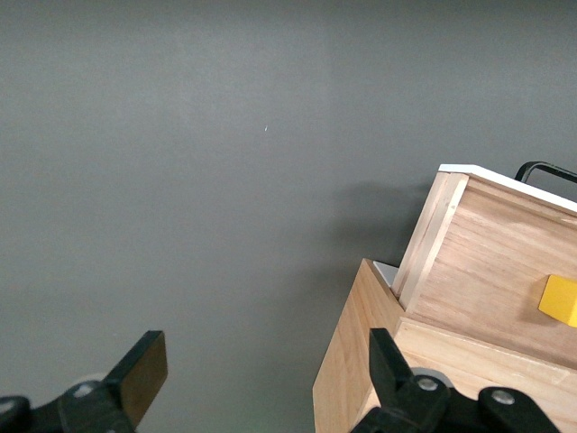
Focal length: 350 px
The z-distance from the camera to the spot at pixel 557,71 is 49.7 centimetres.
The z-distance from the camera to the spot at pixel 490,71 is 49.8 centimetres.
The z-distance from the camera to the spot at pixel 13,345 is 60.1 centimetres.
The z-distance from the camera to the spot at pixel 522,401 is 9.5 centimetres.
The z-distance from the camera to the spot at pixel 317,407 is 55.0 centimetres.
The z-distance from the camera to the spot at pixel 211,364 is 60.5 centimetres.
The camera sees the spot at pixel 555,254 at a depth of 43.2 centimetres.
